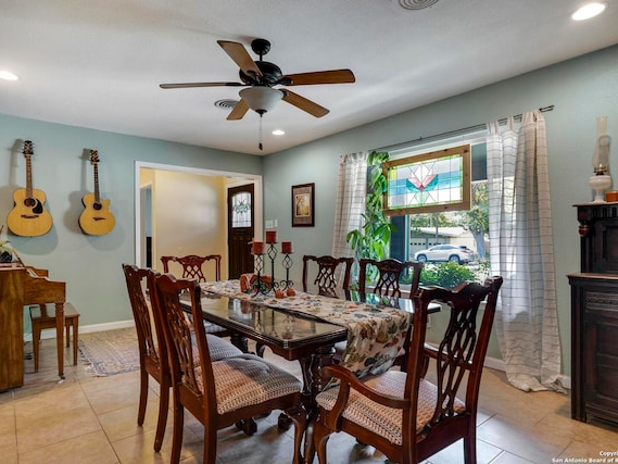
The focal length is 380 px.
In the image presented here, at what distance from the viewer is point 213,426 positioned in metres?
1.56

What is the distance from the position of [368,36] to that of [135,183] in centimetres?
345

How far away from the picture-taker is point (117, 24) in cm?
226

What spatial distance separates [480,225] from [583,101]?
1.23m

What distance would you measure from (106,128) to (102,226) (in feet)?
3.79

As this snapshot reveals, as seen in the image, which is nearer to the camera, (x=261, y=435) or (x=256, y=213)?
(x=261, y=435)

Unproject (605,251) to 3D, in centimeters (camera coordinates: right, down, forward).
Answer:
(192, 13, 250)

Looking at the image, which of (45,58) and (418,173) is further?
(418,173)

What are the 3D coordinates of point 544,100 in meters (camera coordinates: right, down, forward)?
(1.83, -1.02, 2.98)

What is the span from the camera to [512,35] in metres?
2.46

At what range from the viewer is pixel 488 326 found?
1512 mm

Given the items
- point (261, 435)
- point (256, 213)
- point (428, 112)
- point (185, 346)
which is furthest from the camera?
point (256, 213)

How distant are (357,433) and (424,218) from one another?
288 centimetres

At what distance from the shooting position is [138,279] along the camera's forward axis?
75.2 inches

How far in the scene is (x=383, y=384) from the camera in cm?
169

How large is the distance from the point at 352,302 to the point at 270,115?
2444 mm

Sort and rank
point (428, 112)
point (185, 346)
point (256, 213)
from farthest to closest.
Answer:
1. point (256, 213)
2. point (428, 112)
3. point (185, 346)

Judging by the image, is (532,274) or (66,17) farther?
(532,274)

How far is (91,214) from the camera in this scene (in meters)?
4.29

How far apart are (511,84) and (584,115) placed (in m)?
0.62

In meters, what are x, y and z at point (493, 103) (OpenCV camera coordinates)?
(1.57, -1.09, 3.27)

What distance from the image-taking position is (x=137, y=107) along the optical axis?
3.65 m

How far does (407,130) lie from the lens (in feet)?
12.9
